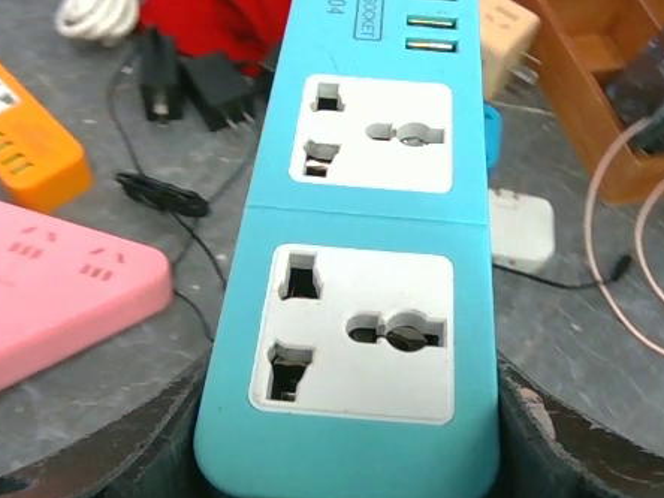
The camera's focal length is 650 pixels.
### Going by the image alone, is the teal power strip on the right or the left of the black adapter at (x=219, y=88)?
right

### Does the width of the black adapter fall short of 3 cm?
no

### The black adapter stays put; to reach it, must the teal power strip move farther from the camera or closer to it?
farther

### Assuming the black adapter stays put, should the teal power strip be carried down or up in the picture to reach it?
up

